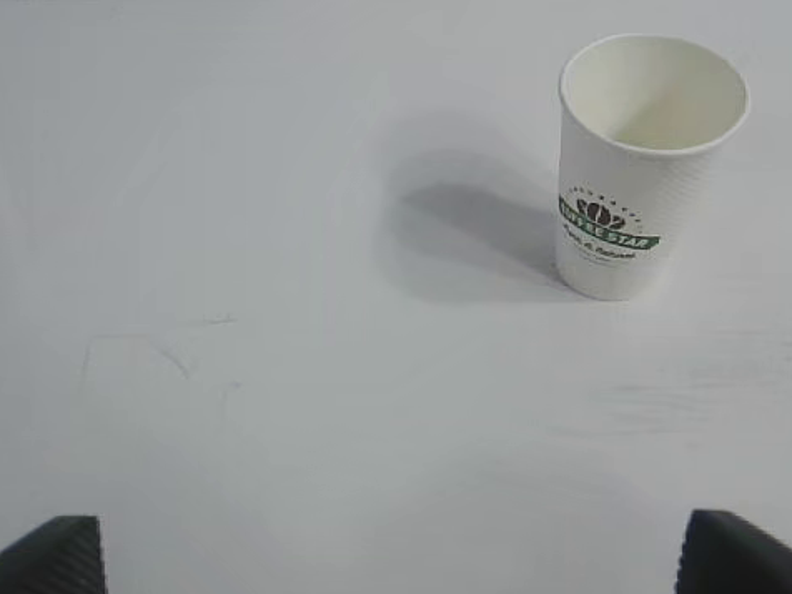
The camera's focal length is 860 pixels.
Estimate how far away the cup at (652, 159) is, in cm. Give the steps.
Physical span: about 12.4 cm
Edges: (651, 282), (654, 38)
Span in pixels = sqrt((654 - 651)^2 + (282 - 38)^2) = 244 px
Depth = focal length * physical span / span in pixels = 860 * 12.4 / 244 = 43.7 cm
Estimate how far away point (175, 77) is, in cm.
60.5
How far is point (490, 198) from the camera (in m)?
0.53
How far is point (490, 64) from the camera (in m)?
0.61
